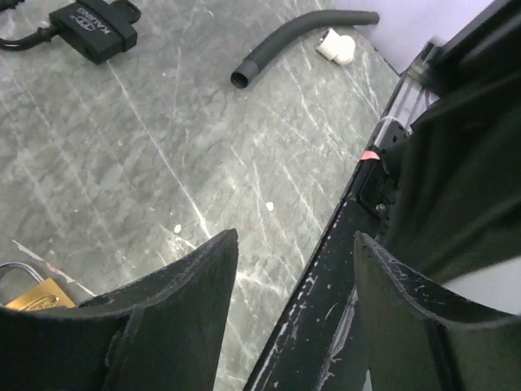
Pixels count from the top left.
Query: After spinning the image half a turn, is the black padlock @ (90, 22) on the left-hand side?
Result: no
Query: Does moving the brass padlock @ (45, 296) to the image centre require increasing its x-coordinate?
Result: yes
